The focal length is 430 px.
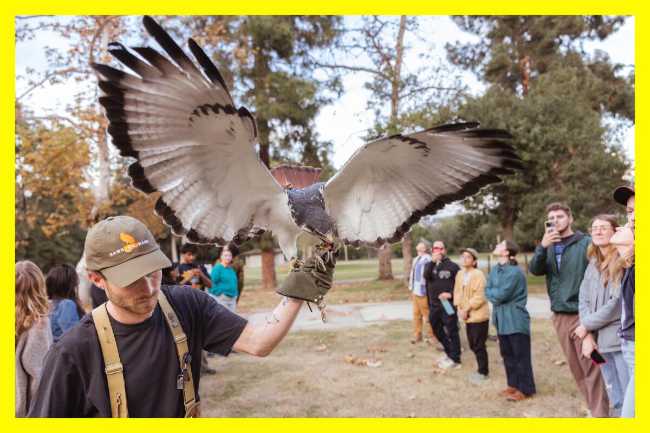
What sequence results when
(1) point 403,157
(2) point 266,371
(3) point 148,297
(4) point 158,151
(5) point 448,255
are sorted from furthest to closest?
(5) point 448,255
(2) point 266,371
(1) point 403,157
(4) point 158,151
(3) point 148,297

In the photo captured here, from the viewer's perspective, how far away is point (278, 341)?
1809 mm

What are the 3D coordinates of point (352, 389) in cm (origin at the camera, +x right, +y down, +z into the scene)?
(33, 206, 511)

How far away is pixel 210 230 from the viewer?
2381 millimetres

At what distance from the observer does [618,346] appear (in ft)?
11.0

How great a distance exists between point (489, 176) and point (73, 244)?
39416 millimetres

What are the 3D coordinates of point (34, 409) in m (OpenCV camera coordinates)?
(-1.01, 0.68, 1.50)

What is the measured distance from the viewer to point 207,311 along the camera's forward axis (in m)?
1.85

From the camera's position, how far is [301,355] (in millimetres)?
6656

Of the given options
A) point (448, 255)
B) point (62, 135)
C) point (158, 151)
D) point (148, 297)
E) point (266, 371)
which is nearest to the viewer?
point (148, 297)

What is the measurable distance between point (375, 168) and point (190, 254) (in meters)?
3.65

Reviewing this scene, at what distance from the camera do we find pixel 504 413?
4.32m

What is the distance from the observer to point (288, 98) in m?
12.4

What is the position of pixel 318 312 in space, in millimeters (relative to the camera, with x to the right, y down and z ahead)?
(-170, 2400, 10797)

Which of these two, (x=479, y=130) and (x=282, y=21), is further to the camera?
(x=282, y=21)

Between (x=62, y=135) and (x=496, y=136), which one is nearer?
(x=496, y=136)

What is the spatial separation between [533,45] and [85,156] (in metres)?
16.9

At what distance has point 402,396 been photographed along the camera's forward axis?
4875 mm

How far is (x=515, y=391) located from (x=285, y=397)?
2.57m

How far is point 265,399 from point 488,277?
3.00 metres

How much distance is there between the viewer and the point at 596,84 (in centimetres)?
1561

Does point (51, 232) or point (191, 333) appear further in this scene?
point (51, 232)

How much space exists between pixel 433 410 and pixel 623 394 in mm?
1752
